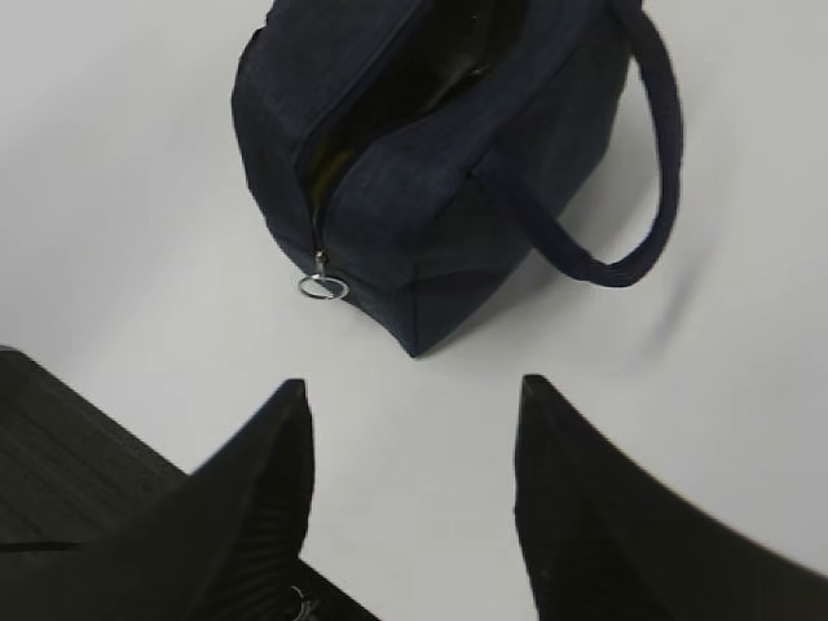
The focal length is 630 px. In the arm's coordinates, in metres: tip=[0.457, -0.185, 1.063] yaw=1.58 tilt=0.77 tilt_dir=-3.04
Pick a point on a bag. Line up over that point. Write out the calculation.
Bag: pixel (427, 167)
Going straight down, the gripper lands at: (447, 481)
Offset right in the image ≈ -0.001 m
Offset up in the image ≈ 0.122 m
Image right, in the arm's axes = (cos(yaw), sin(yaw)) = (cos(1.58), sin(1.58)) = (-0.009, 1.000)
Image up, in the arm's axes = (-sin(yaw), cos(yaw)) = (-1.000, -0.009)
Move = offset right × image right + offset up × image up = -0.001 × (-0.009, 1.000) + 0.122 × (-1.000, -0.009) = (-0.122, -0.002) m
New position = tip + move = (0.457, -0.185) + (-0.122, -0.002) = (0.335, -0.187) m
Length of the move = √((-0.122)² + (-0.002)²) = 0.122 m
Lined up before moving (within 0.02 m)? 0.122 ≥ 0.02, so no
